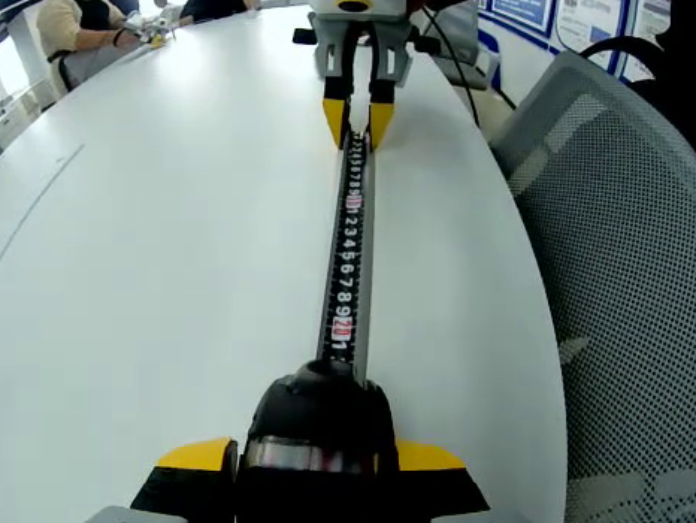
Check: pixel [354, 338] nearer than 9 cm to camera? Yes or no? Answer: No.
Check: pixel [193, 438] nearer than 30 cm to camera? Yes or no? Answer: Yes.
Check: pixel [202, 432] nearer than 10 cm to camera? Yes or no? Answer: No.
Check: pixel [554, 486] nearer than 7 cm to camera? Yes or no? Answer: No.
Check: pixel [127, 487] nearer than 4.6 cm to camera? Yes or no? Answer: No.
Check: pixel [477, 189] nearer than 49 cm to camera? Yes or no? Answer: Yes.
